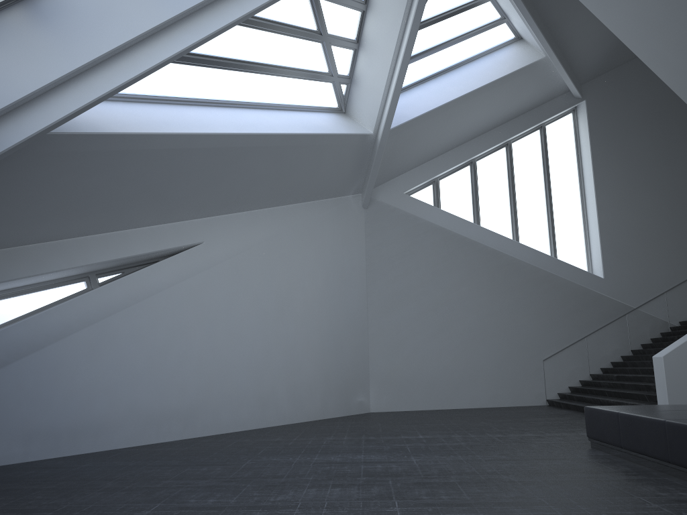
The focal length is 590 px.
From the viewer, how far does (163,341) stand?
10396mm

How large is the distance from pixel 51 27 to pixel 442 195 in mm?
12609

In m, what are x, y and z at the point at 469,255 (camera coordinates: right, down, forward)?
(3.66, -0.05, 17.29)

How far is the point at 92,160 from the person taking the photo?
8861 mm

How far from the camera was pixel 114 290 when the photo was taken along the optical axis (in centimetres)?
979

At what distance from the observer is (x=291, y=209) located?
46.2 ft

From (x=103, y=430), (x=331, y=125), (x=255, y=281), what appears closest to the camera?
(x=103, y=430)

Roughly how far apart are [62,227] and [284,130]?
487 centimetres

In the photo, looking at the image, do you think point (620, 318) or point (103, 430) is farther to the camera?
point (620, 318)

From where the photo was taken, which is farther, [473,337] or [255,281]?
[473,337]

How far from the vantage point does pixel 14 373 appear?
822cm

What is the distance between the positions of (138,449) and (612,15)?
11429 millimetres

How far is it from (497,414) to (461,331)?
123 inches

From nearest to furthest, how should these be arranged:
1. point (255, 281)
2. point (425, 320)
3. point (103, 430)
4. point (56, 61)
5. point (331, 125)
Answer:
point (56, 61) → point (103, 430) → point (255, 281) → point (331, 125) → point (425, 320)

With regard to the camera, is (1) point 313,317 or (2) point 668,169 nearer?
(1) point 313,317

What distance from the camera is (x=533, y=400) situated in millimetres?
16949

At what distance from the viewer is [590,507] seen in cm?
493

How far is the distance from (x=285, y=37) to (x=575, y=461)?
30.5 feet

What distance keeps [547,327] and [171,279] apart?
11.5 m

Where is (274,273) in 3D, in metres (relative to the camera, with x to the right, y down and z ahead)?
(-1.53, 0.36, 13.12)

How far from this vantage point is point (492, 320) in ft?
56.1

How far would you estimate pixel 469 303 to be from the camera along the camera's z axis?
1702cm

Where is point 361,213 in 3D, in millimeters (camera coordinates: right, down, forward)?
(496, -1225, 16588)
